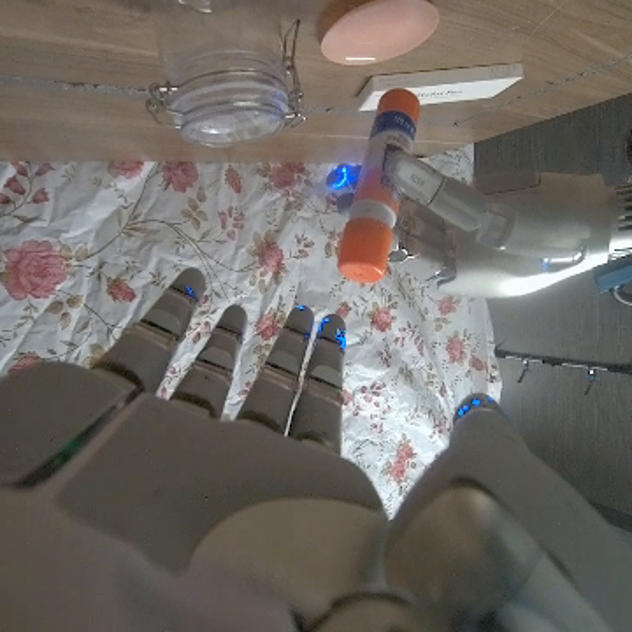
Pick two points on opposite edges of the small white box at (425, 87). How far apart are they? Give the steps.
Physical size ≈ 19.5 cm
Edges: (360, 94), (519, 79)
Apparent size = √((519 - 360)² + (94 - 79)²) = 160 px
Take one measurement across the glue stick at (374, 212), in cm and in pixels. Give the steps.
Physical size ≈ 11.8 cm
Edges: (356, 279), (409, 91)
Apparent size = √((409 - 356)² + (279 - 91)²) = 195 px
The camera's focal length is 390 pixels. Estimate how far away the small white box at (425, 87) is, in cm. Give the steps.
Distance from the camera = focal length × physical size / apparent size = 390 × 19.5 / 160 = 47.5 cm
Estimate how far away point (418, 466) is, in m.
1.080
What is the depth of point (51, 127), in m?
0.450
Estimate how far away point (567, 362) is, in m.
1.873
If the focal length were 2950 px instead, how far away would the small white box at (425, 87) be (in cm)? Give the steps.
Distance from the camera = focal length × physical size / apparent size = 2950 × 19.5 / 160 = 359.5 cm
